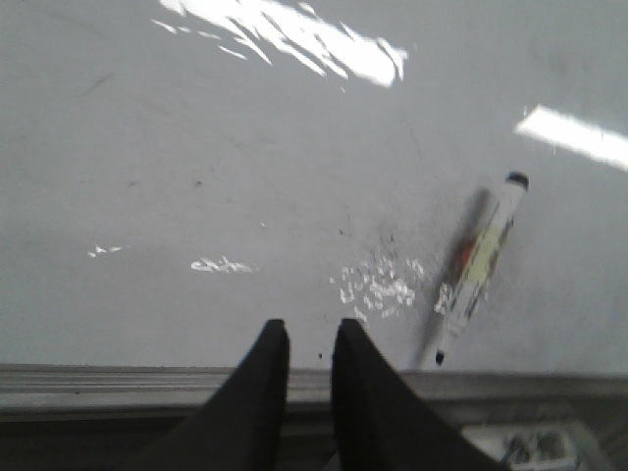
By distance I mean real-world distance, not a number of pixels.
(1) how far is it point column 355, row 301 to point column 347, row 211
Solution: 56 mm.
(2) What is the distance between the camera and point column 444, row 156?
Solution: 327 mm.
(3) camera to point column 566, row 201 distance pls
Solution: 379 mm.
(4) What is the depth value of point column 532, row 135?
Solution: 360 mm.
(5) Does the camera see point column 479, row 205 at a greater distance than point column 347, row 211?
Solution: Yes.
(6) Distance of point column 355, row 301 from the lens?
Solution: 296 mm.
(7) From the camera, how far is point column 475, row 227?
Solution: 339 mm.
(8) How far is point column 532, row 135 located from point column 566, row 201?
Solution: 62 mm.
